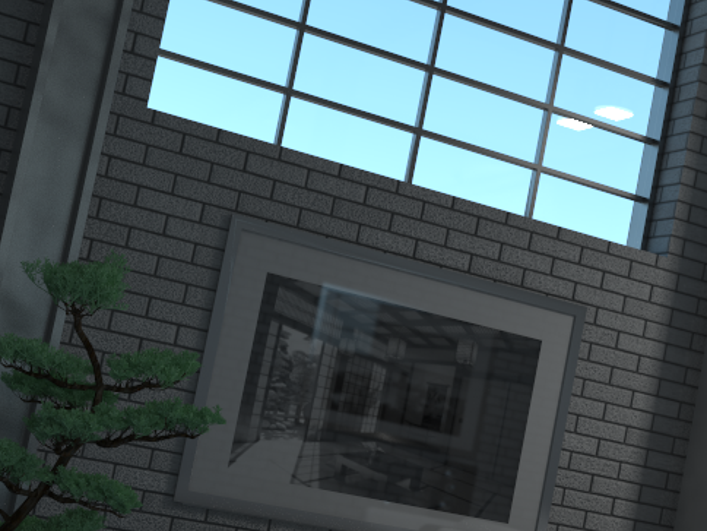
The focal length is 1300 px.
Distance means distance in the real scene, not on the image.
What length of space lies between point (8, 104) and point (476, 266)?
1.81m

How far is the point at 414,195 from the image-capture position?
4.82m

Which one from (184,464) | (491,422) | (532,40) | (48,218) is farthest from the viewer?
(532,40)

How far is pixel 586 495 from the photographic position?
506 centimetres

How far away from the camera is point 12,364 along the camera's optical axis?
9.97 ft

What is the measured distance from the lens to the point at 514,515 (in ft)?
16.1

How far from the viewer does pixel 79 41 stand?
4117 millimetres

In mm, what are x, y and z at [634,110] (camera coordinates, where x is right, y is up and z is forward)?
(1169, 642, 5473)

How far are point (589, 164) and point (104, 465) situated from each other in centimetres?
236

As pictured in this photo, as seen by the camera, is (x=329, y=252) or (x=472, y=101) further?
(x=472, y=101)

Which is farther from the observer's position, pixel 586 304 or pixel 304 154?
pixel 586 304

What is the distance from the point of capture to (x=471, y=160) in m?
5.15

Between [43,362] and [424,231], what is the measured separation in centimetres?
213

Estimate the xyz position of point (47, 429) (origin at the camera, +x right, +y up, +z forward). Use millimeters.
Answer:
(-707, -378, 2955)

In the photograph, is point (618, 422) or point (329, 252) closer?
point (329, 252)

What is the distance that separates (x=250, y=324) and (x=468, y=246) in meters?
0.92

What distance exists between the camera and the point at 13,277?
3996 mm

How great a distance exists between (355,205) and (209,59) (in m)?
0.75

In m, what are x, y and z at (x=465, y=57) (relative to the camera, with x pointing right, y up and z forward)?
(0.44, 0.81, 5.16)

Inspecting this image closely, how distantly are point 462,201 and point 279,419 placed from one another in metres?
1.09

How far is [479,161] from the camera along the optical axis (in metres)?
5.16

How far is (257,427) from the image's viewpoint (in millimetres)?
4507

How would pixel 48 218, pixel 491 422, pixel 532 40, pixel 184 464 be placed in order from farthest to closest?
pixel 532 40 > pixel 491 422 > pixel 184 464 > pixel 48 218
